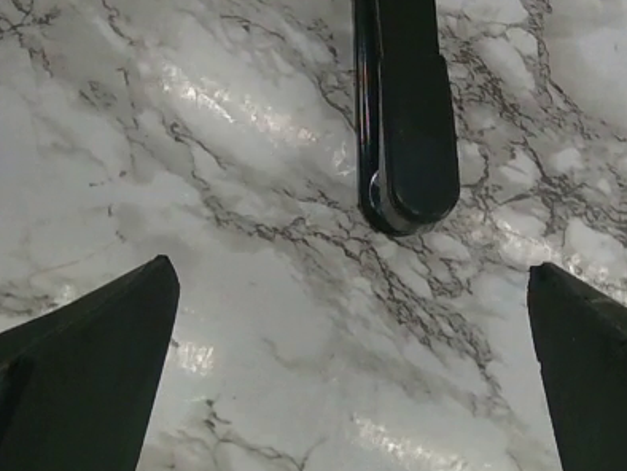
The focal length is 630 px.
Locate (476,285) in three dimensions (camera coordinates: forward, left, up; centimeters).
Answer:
(29.7, -7.9, -2.4)

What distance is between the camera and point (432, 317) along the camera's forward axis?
299 millimetres

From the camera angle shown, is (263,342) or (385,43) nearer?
(385,43)

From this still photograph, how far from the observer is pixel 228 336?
29.8 cm

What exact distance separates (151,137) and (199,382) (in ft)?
0.377

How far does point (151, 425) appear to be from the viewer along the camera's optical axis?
302 mm

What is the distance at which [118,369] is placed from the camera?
0.397 feet

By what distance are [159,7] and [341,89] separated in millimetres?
89

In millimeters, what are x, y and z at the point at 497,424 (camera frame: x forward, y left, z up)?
(305, -91, -93)

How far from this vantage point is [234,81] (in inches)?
11.22

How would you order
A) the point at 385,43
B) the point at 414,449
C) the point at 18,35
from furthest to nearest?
the point at 414,449
the point at 18,35
the point at 385,43

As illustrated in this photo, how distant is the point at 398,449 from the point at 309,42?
7.82 inches

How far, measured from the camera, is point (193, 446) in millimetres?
304

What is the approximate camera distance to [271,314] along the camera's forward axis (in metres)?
0.297

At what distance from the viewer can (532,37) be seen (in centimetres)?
28.5

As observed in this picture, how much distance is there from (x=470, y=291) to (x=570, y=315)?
18.5 cm

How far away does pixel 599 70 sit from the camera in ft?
0.942

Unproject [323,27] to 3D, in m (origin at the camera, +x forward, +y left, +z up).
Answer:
(0.283, -0.005, 0.096)

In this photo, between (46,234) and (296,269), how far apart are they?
0.113 meters

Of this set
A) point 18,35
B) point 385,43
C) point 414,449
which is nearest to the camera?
point 385,43

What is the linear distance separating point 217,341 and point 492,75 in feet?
0.590

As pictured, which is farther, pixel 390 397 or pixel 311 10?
pixel 390 397

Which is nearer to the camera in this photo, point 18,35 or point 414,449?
point 18,35
